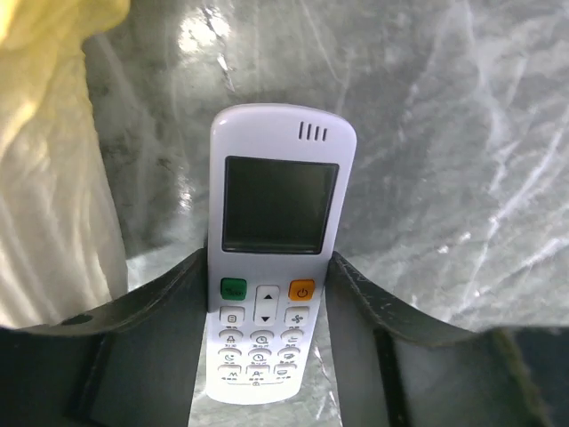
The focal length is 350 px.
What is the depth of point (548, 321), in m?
0.18
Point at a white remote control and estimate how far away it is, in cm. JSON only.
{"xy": [281, 159], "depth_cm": 11.1}
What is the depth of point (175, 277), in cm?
10.9
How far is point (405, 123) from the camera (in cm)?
12.6
